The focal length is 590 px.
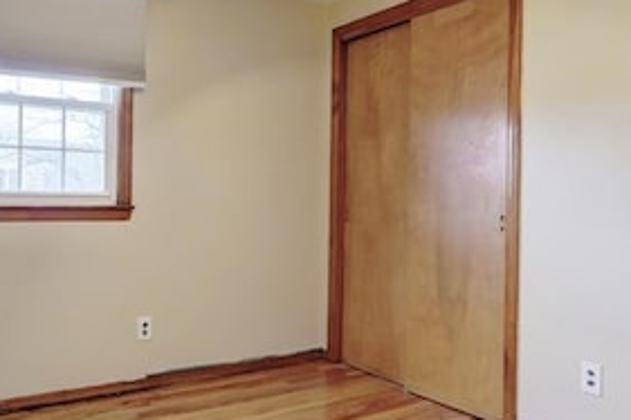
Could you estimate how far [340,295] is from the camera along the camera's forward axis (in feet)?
12.7

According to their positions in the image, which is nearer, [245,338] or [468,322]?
[468,322]

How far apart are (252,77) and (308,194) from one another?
835 mm

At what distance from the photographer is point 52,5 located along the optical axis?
2755mm

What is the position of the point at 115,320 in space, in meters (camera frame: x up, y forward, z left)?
(-0.59, 3.06, 1.08)

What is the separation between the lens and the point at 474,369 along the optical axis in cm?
298

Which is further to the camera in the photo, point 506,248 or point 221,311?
point 221,311

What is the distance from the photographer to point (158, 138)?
3.19 meters

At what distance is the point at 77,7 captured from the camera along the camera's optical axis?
9.29 ft

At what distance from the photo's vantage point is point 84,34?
2852 mm

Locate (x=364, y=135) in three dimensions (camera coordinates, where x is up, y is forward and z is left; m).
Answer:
(0.46, 3.68, -0.28)

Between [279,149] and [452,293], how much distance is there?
1.37 meters

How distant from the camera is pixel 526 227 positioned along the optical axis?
8.96ft

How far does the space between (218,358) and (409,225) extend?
136 centimetres

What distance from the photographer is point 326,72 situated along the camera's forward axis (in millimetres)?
3882

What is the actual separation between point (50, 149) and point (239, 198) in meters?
1.12

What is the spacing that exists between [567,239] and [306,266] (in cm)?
171

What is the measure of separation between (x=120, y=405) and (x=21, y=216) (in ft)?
3.49

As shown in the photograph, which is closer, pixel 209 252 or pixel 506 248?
pixel 506 248

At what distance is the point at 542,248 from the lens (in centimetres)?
267

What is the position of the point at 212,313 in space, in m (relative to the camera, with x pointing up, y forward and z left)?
(-0.61, 3.43, 0.63)
